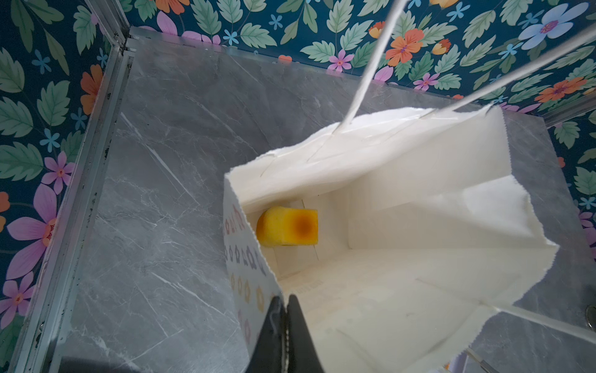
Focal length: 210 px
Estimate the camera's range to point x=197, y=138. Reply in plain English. Point x=197, y=138 lies at roughly 14.9 in from the camera.
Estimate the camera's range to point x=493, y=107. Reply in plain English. Point x=493, y=107 lies at roughly 6.1 in from the camera.
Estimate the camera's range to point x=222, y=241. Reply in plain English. Point x=222, y=241 lies at roughly 13.5 in from the camera.
